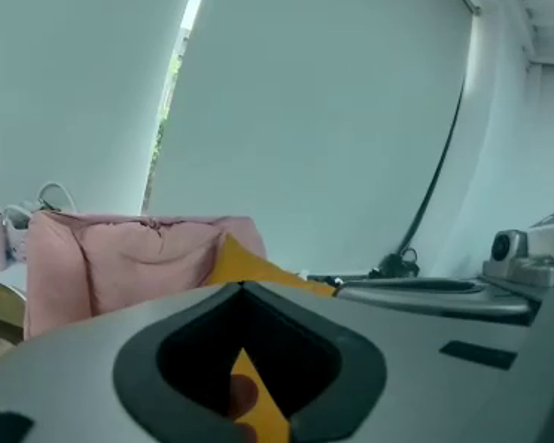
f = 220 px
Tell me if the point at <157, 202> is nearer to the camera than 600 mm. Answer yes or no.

No

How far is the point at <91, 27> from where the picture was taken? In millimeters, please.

405 mm

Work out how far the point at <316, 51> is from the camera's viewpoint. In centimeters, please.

75.7 cm

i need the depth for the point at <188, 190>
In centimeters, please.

80.8 cm

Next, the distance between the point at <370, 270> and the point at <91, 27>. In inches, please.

81.1 in

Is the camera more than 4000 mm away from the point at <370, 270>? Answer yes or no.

No

